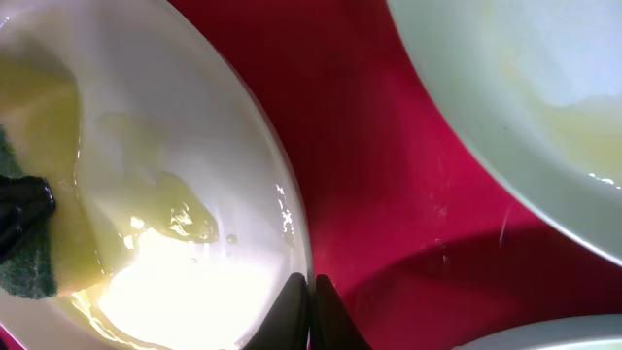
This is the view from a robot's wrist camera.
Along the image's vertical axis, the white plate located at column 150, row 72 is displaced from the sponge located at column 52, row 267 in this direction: up.
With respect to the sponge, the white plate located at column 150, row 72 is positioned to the right in the frame.
